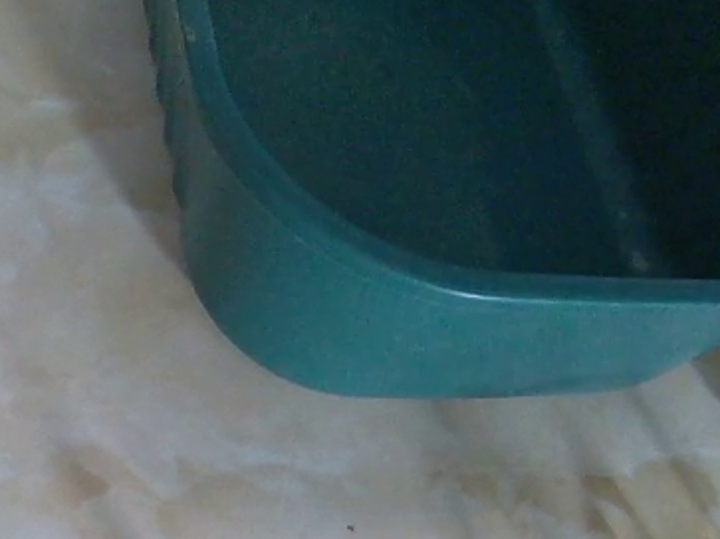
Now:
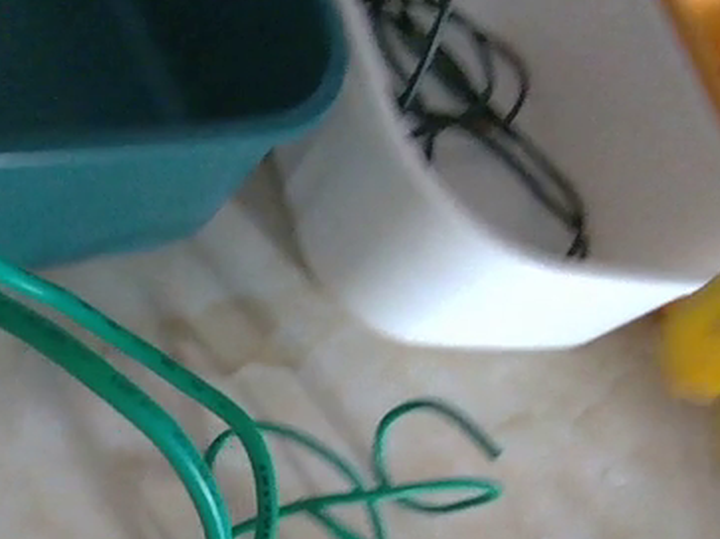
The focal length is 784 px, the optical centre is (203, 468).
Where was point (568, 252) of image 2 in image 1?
out of view
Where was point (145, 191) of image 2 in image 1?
[638, 340]
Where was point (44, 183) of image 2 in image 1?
[546, 323]
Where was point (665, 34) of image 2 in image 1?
out of view
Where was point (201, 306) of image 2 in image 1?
[632, 464]
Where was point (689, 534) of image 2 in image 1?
out of view
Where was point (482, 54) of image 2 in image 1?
out of view
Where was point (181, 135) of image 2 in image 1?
out of view
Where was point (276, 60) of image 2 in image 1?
out of view
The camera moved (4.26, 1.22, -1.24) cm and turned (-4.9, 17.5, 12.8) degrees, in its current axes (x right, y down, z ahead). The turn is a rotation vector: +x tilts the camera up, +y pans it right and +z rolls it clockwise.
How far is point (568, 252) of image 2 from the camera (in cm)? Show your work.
Same point in image 1: out of view, so can't triangulate
Depth by eye ≈ 31.6 cm
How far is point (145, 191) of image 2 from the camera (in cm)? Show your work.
Same point in image 1: (638, 340)
Lens distortion: small
Without the rotation = (638, 340) rotated by (4.9, -17.5, -12.8) degrees = (329, 226)
Parallax in x = 329 - 145 = 184 px
Pixels from centre = 329 - 203 = 126 px
Depth = (focal length * move right - pixels from centre * move ahead) / parallax = (784 * 4.26 - 126 * (-1.24)) / 184 = (3339.84 - (-156.24)) / 184 = 3496.08 / 184 = 19.0 cm
